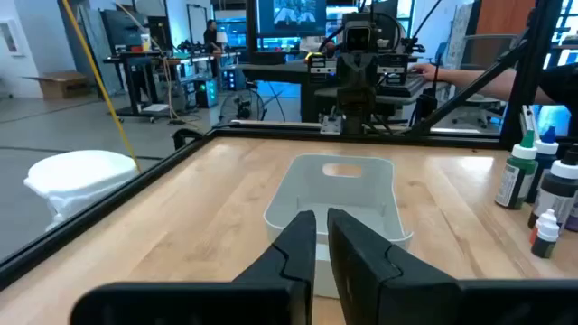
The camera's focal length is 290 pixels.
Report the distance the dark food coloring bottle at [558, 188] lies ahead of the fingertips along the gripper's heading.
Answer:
228 millimeters.
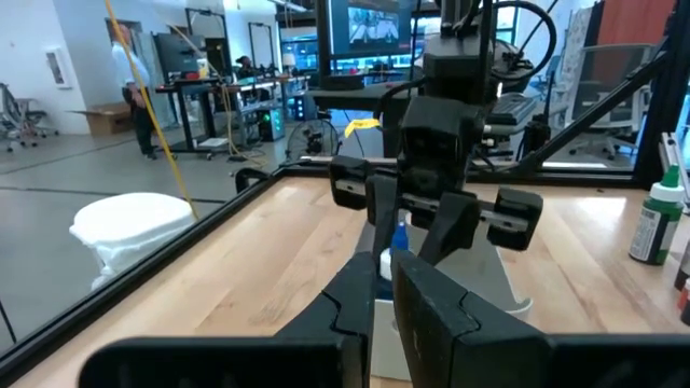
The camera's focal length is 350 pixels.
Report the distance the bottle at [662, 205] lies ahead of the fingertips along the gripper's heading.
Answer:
270 millimeters.
